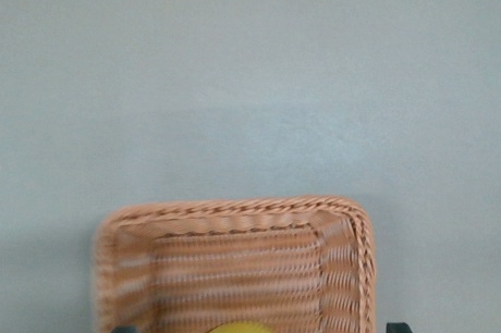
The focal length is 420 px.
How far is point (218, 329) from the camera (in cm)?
41.7
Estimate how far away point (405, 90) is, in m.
0.454
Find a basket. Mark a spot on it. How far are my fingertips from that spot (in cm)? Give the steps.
Where the fingertips would meet: pixel (262, 331), depth ~ 16.4 cm
Basket: pixel (285, 263), depth ~ 43.0 cm
Forward = object depth - fingertip depth = 43.0 - 16.4 = 26.6 cm
Right of the fingertips ~ 0.6 cm
Down from the fingertips ~ 2.8 cm
Distance = sqrt(forward**2 + right**2 + down**2) = sqrt(26.6**2 + 0.6**2 + 2.8**2) = 26.8 cm
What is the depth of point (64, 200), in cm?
40.8
